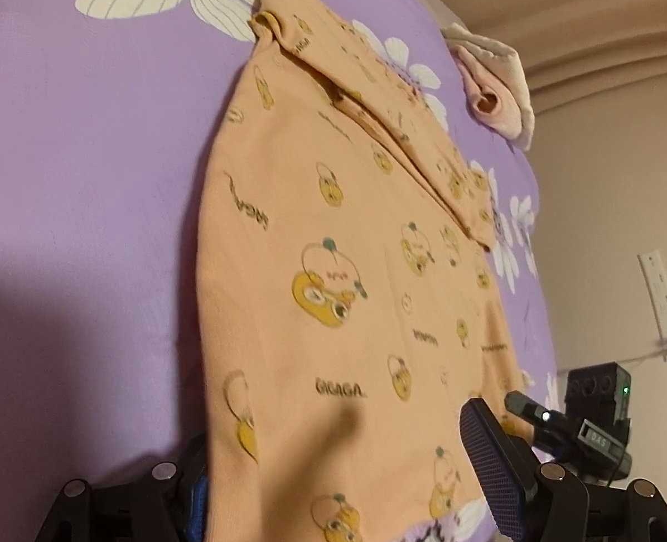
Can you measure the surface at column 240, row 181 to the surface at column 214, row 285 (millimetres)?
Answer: 51 mm
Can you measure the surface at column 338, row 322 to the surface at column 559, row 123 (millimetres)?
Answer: 1721 mm
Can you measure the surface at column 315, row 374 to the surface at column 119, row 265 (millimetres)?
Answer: 85 mm
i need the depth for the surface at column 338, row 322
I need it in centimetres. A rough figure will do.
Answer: 16 cm
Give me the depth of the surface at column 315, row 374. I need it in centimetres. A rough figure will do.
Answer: 13 cm
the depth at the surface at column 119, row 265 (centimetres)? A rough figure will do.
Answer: 9 cm
